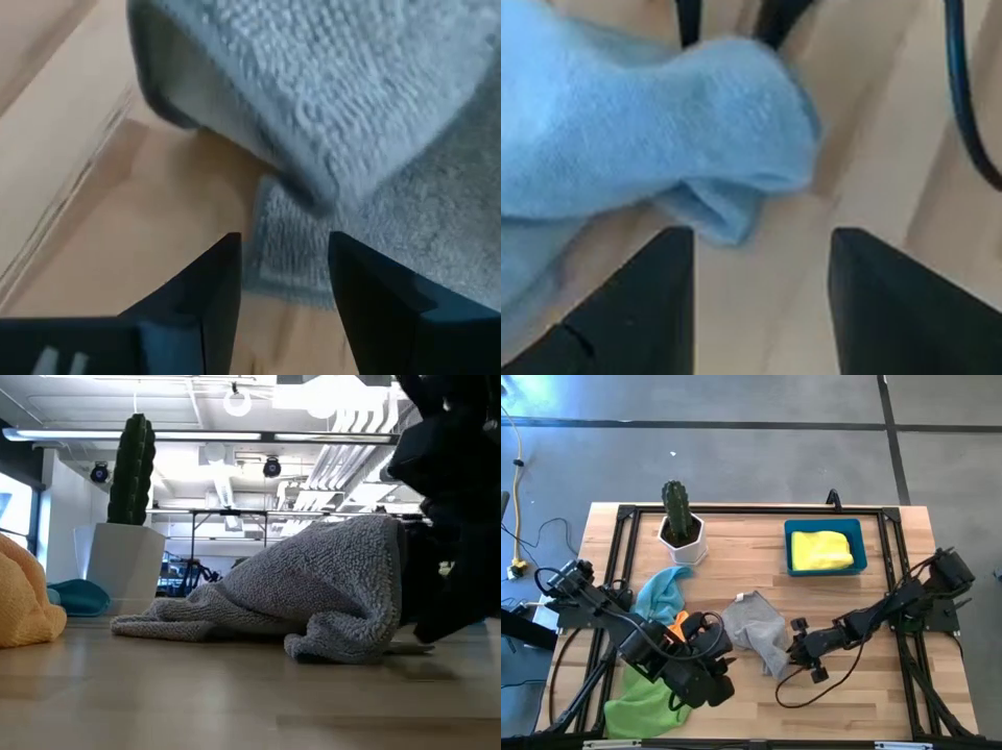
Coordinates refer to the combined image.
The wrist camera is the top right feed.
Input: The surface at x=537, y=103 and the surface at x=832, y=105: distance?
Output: 15.9 cm
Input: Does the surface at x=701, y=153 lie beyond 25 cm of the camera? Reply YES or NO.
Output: YES
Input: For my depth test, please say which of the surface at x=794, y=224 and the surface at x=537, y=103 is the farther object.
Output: the surface at x=794, y=224
